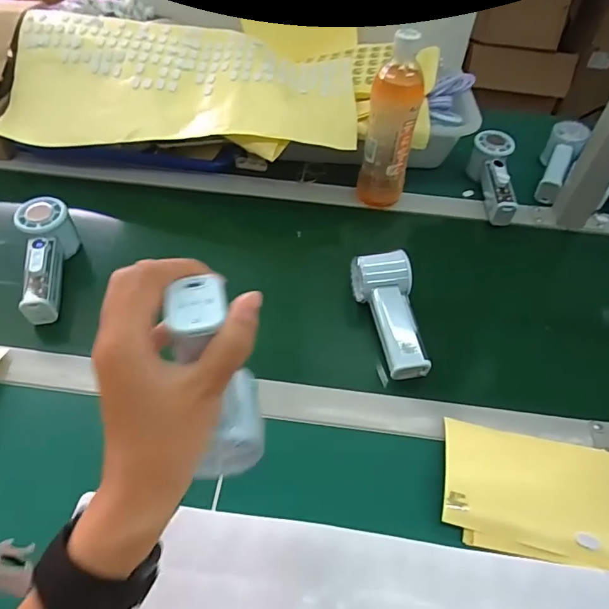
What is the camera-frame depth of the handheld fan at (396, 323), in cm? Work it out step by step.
Opposite edges: (377, 253), (402, 380)
True span parallel to the image plane ≈ 14.2 cm
Apparent span = √((402 − 377)² + (380 − 253)²) = 129 px
Focal length ≈ 470 px
Distance = focal length × true span / apparent span = 470 × 14.2 / 129 = 51.7 cm
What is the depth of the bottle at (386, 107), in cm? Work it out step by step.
Opposite edges: (408, 28), (379, 207)
True span parallel to the image plane ≈ 23.0 cm
Apparent span = √((408 − 379)² + (207 − 28)²) = 181 px
Distance = focal length × true span / apparent span = 470 × 23.0 / 181 = 59.7 cm
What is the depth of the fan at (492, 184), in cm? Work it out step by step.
Opposite edges: (490, 129), (494, 226)
True span parallel to the image plane ≈ 14.1 cm
Apparent span = √((494 − 490)² + (226 − 129)²) = 97 px
Distance = focal length × true span / apparent span = 470 × 14.1 / 97 = 68.3 cm
